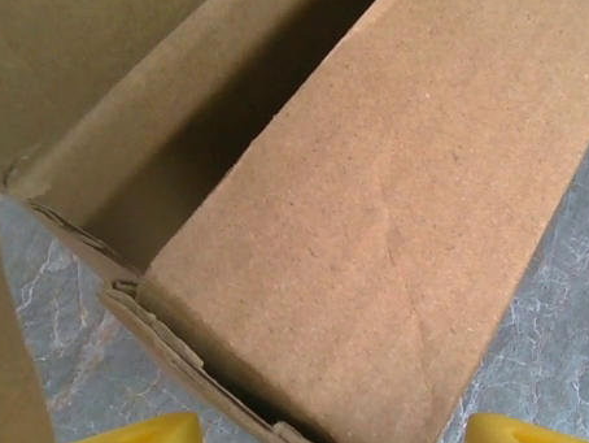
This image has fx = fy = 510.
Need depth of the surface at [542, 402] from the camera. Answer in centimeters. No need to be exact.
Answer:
23 centimeters
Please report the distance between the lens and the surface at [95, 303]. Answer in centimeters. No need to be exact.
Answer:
23 centimeters
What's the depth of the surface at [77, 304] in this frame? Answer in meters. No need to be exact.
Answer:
0.23 meters
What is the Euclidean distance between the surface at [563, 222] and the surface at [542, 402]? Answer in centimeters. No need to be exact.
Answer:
10 centimeters
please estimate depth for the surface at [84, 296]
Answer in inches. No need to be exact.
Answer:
9 inches
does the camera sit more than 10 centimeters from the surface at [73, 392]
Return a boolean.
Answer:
true
